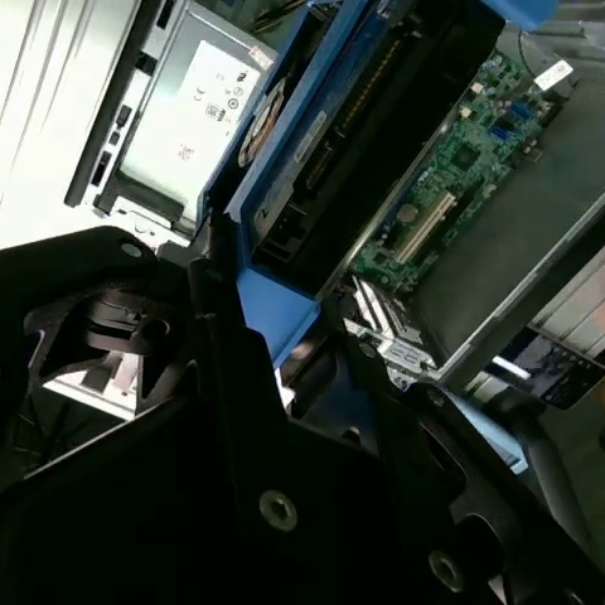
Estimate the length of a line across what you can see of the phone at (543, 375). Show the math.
Physical size: about 7.4 cm
Edge pixels: (533, 395), (560, 344)
Apparent size = sqrt((560 - 533)^2 + (395 - 344)^2) = 58 px
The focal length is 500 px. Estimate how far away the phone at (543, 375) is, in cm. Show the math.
Distance from the camera = focal length * physical size / apparent size = 500 * 7.4 / 58 = 63.8 cm
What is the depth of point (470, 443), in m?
0.111
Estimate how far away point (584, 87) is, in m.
0.447
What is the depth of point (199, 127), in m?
0.338
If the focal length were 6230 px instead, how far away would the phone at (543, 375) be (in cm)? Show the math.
Distance from the camera = focal length * physical size / apparent size = 6230 * 7.4 / 58 = 794.9 cm
